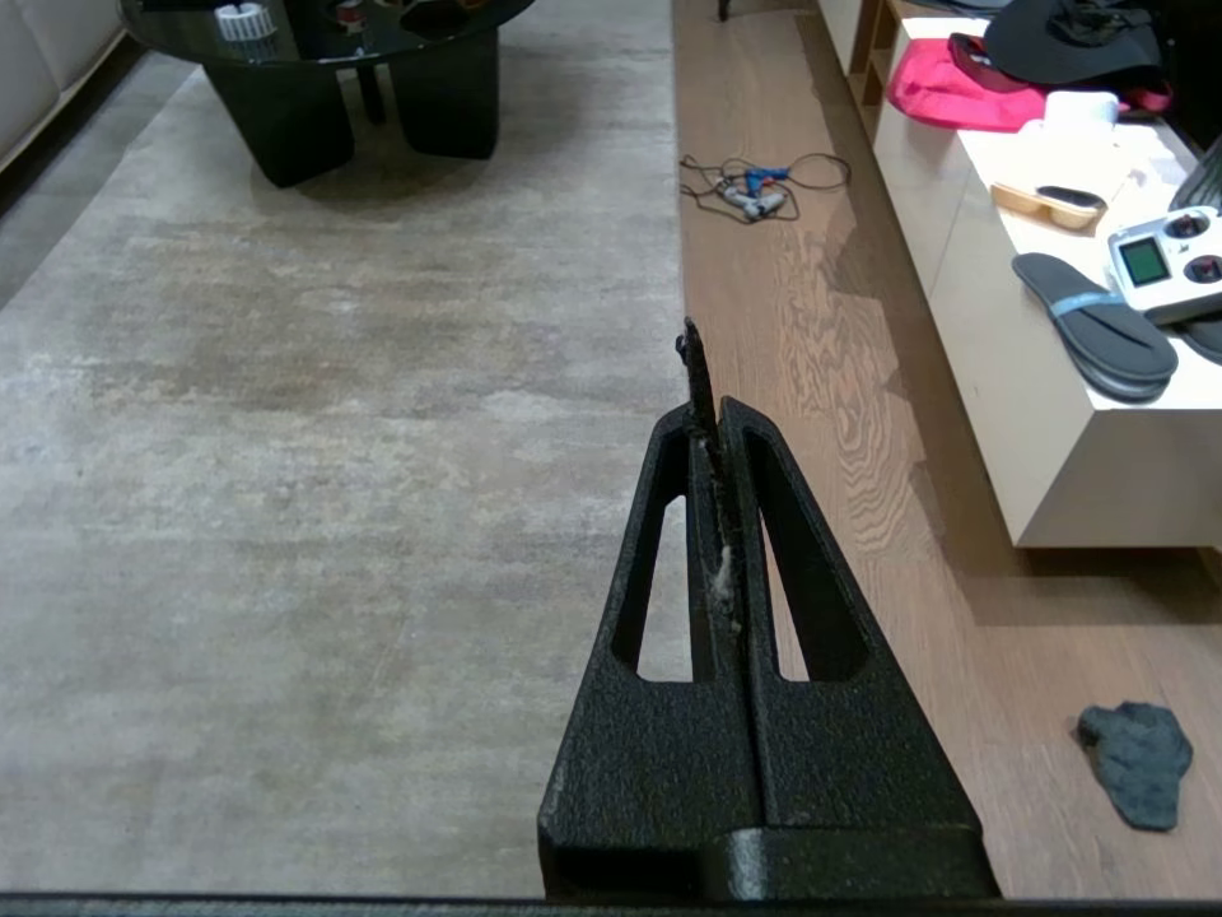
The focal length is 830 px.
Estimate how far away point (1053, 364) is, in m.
1.080
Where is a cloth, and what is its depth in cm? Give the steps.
Position in the image: (1136, 759)
Opposite edges: (1098, 784), (1188, 739)
Apparent size = sqrt((1188 - 1098)**2 + (784 - 739)**2) = 101 px
Real size ~ 13.5 cm
Depth = focal length * real size / apparent size = 830 * 13.5 / 101 = 110.9 cm
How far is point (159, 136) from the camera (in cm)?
214.7
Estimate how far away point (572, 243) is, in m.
1.851
